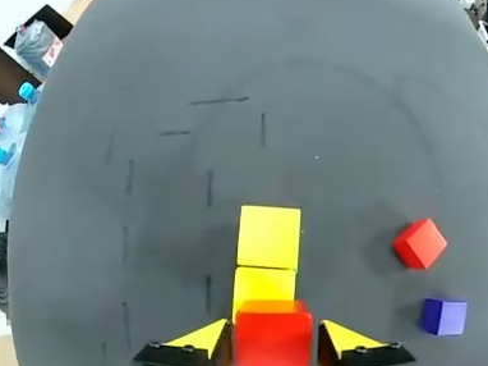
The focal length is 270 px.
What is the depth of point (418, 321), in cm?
20.9
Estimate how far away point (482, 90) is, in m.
0.246
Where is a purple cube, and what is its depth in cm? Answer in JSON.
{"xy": [445, 315], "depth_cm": 18.1}
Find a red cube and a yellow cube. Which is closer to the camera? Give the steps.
Red cube: pixel (271, 330), depth ≈ 9.7 cm
Yellow cube: pixel (268, 229), depth ≈ 13.4 cm
Comparison: 9.7 < 13.4
Closer to the camera: red cube
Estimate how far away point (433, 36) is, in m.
0.258
